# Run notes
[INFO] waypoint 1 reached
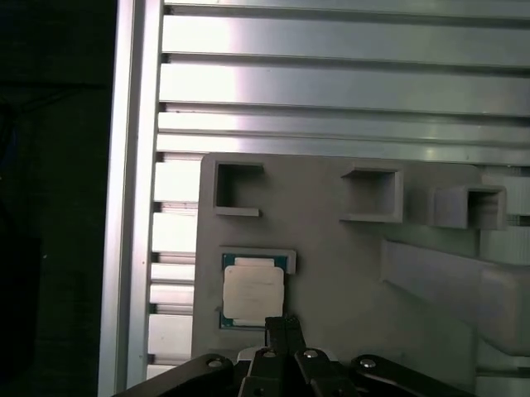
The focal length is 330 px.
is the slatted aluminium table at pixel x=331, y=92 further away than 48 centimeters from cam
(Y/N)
N
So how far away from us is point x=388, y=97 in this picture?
26.1 centimeters, roughly.
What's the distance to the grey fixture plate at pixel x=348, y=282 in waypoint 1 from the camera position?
Roughly 25.1 centimeters.
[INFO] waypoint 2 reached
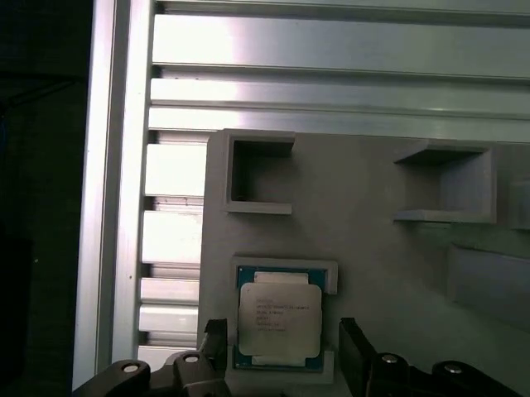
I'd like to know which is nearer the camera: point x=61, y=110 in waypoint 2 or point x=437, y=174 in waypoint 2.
point x=437, y=174 in waypoint 2
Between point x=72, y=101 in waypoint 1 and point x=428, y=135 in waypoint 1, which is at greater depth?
Point x=72, y=101 in waypoint 1 is the more distant one.
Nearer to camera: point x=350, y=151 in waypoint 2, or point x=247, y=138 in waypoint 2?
Point x=247, y=138 in waypoint 2.
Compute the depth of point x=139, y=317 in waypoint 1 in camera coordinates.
Close to 25.8 centimeters.
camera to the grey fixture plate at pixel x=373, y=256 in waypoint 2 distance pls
18.7 centimeters or so.
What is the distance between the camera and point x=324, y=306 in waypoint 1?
I'd estimate 25.0 centimeters.
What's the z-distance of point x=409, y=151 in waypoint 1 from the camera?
About 26.0 centimeters.
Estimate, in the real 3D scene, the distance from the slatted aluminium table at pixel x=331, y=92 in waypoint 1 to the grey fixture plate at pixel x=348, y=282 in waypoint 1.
Around 15.0 centimeters.
